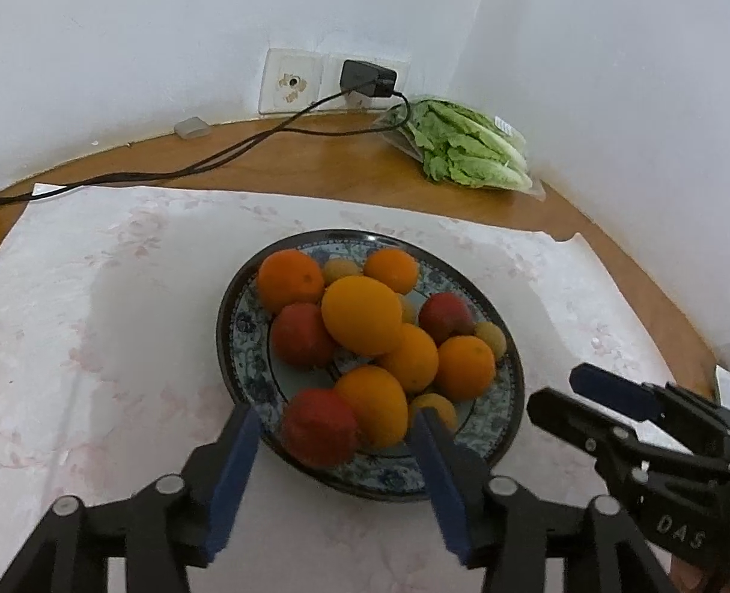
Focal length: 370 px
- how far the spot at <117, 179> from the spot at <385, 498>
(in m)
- 0.316m.
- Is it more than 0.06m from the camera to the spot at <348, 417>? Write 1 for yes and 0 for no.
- 1
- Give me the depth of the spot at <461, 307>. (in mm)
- 209mm.
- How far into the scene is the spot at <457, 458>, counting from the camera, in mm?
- 85mm.
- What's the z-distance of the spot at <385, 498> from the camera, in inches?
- 5.2in.
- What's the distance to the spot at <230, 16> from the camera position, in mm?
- 295mm.
